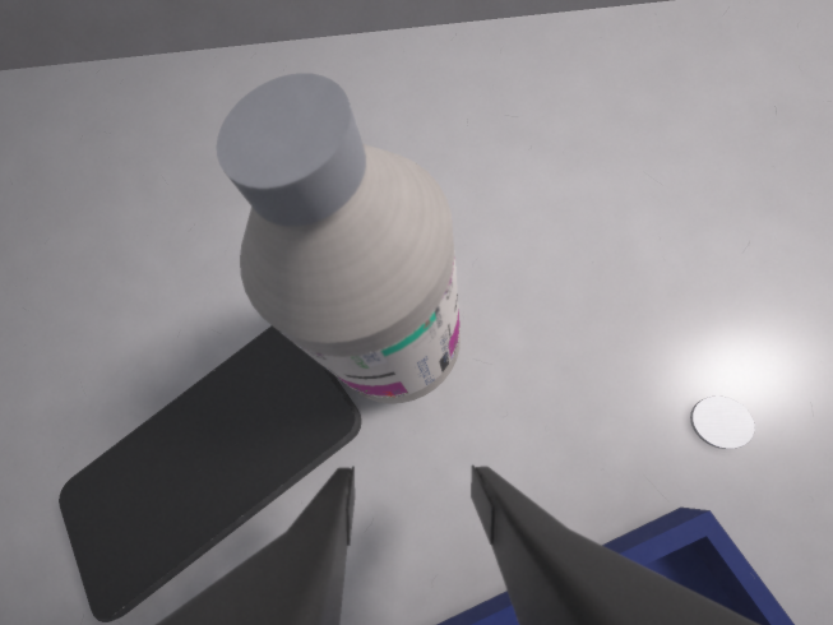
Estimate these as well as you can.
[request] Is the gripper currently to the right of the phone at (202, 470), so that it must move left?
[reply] Yes.
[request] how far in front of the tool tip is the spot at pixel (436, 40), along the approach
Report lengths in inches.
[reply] About 7.0in.
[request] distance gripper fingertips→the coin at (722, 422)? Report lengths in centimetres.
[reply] About 13.2cm.
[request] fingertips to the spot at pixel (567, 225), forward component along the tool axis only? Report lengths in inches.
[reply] About 3.7in.
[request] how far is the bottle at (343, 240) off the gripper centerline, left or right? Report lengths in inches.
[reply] 0.8in left.
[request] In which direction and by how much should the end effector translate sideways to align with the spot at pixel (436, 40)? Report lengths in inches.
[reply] 1.1in right.
